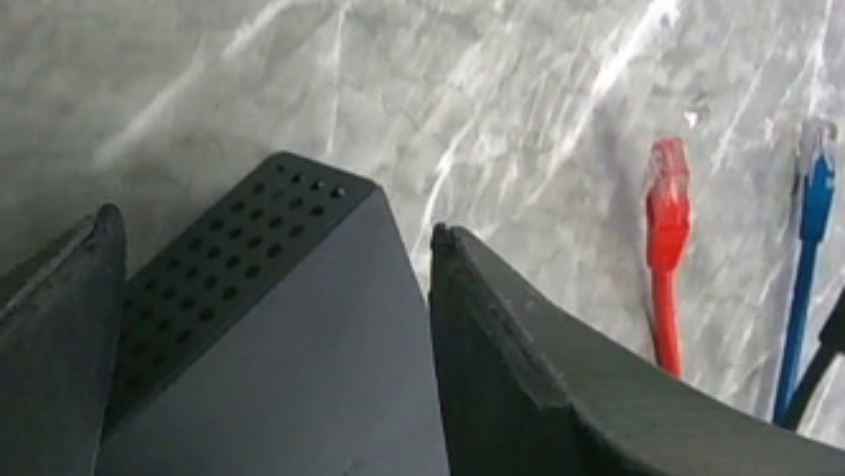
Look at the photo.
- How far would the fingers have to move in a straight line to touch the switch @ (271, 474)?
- Roughly 3.9 centimetres.
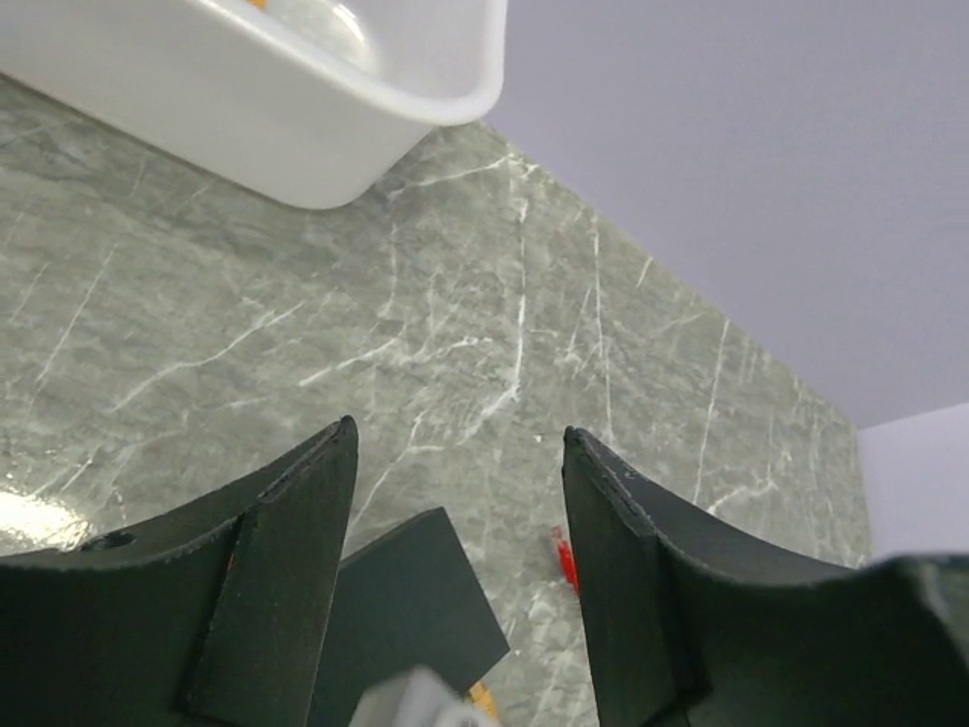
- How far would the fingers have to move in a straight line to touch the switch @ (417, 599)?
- Roughly 22.7 centimetres.
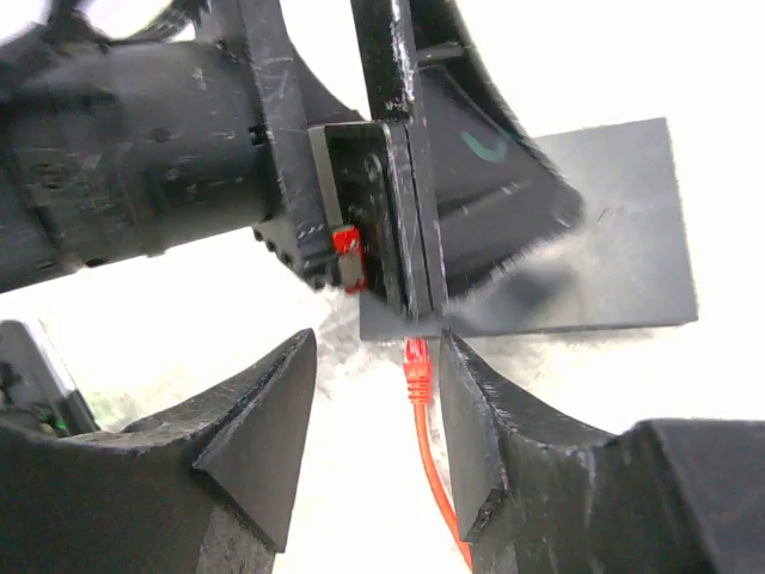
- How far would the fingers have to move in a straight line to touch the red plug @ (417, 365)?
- Roughly 10.2 centimetres.
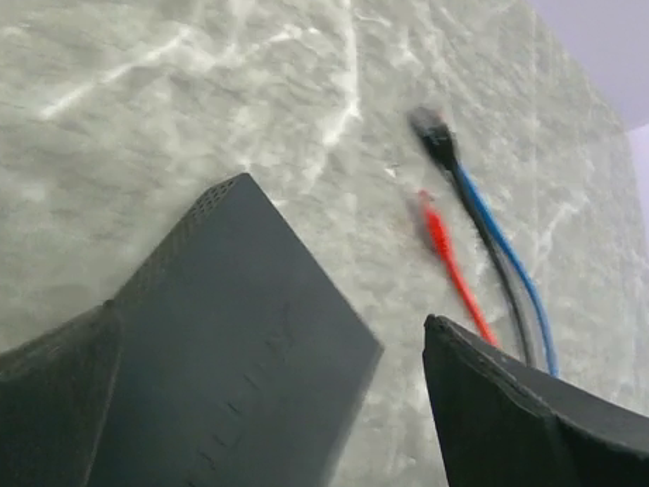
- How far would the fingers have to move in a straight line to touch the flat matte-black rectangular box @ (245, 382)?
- Roughly 5.4 centimetres.
